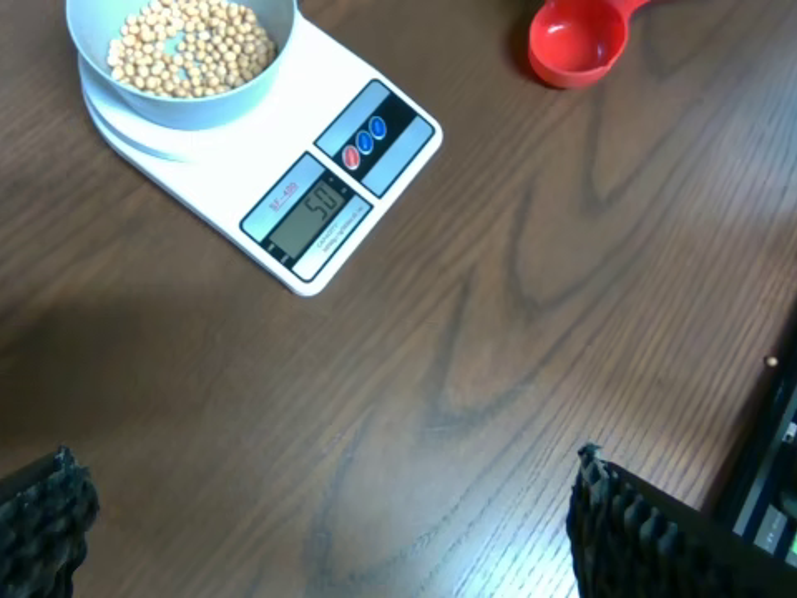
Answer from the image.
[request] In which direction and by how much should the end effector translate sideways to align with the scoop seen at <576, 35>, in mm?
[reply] Probably 178 millimeters to the right.
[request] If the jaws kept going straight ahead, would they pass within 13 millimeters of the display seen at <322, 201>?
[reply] no
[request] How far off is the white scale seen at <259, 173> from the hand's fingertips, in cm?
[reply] Close to 26 centimeters.
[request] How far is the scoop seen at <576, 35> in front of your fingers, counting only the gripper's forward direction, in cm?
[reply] Estimated 37 centimeters.
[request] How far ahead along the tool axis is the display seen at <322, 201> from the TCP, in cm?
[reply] 26 centimeters ahead.
